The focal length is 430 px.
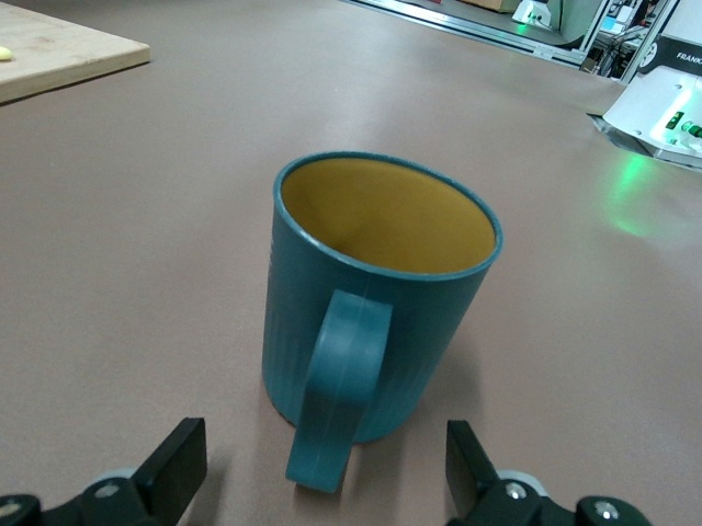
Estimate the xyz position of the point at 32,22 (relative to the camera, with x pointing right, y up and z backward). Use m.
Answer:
(-0.358, 0.273, -0.472)

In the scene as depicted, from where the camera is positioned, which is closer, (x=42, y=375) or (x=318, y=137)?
(x=42, y=375)

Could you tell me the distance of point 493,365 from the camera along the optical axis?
0.753ft

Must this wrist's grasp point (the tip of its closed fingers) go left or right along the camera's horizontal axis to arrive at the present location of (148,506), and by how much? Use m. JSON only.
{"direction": "left", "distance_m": 0.044}

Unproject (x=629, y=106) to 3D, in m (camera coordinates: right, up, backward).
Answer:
(0.436, 0.256, -0.669)

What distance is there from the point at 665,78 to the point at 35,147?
78.3 cm

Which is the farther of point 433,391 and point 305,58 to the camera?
point 305,58

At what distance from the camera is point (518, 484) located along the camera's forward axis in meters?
0.105

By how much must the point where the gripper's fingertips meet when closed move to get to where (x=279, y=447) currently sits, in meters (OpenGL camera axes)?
(-0.020, -0.010, -0.005)

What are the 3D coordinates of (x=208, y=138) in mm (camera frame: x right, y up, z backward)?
(-128, 114, -372)

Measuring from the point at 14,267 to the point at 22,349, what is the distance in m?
0.057

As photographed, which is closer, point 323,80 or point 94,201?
point 94,201

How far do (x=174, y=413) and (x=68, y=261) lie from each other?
0.114 m

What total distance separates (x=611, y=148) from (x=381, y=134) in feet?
1.293

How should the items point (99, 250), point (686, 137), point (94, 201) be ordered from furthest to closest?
1. point (686, 137)
2. point (94, 201)
3. point (99, 250)

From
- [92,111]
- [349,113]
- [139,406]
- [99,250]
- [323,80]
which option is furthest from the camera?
[323,80]

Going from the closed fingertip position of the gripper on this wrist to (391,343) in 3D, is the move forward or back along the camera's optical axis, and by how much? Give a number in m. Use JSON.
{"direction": "back", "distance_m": 0.028}

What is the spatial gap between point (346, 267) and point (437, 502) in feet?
0.354

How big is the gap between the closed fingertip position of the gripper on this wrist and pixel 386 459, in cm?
3.0

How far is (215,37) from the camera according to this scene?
664 millimetres

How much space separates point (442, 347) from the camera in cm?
15.7

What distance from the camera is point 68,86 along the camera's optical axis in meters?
0.401

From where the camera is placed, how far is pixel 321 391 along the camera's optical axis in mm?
114

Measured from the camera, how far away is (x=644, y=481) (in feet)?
0.628

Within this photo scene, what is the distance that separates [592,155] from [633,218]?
19.3 centimetres

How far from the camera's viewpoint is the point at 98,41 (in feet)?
1.540

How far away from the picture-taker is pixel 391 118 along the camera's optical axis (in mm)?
525
